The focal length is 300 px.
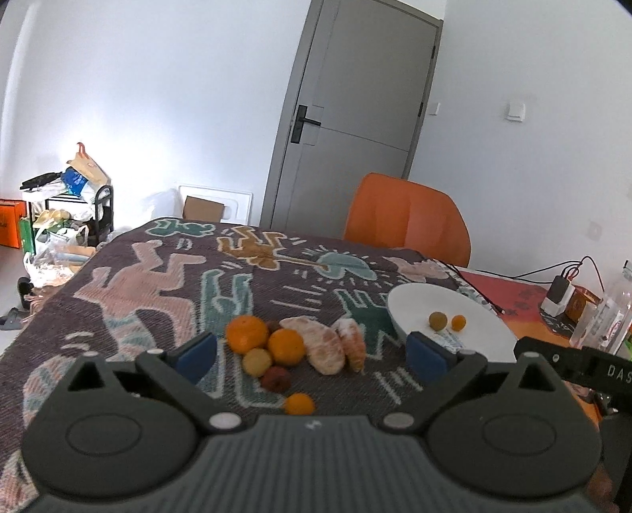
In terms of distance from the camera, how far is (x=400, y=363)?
31.4cm

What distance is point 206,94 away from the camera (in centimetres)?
146.3

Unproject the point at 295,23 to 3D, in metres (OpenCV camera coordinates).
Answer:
(-0.118, -1.400, 1.363)

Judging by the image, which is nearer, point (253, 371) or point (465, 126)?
point (253, 371)

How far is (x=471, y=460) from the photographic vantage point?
0.04 metres

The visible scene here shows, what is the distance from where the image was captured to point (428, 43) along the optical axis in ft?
4.96

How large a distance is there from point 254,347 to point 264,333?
0.02 meters

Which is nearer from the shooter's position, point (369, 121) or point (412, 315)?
point (412, 315)

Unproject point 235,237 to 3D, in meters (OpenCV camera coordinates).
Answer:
(-0.148, -0.036, 0.535)

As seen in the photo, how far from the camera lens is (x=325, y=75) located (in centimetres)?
153.4

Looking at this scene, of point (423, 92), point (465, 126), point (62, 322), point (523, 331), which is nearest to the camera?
point (62, 322)

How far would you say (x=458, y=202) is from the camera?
136.4 cm

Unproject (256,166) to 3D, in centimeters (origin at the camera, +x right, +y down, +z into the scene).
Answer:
(-35.6, -53.8, 169.7)

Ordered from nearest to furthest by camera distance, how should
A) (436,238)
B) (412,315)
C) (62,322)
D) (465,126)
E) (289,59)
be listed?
(62,322)
(412,315)
(436,238)
(465,126)
(289,59)

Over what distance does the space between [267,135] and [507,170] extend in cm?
129.8

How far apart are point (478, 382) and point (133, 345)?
11.10 inches

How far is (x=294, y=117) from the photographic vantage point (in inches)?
63.20

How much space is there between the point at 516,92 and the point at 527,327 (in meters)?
1.09

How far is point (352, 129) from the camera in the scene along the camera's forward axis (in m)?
1.70

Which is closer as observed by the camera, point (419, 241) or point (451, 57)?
point (419, 241)

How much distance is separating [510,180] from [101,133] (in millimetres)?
2258

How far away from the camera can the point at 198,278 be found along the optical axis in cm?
37.7

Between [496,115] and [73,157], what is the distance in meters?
2.40
